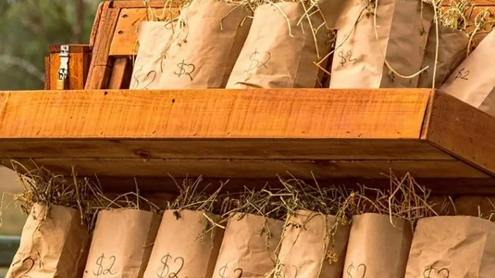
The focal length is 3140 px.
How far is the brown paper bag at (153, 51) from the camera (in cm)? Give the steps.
Edges: (158, 21), (148, 89)
Physical span ≈ 18.4 cm
Apparent span = √((158 - 148)² + (89 - 21)²) = 69 px
Depth = focal length · physical span / apparent span = 3140 · 18.4 / 69 = 837.3 cm
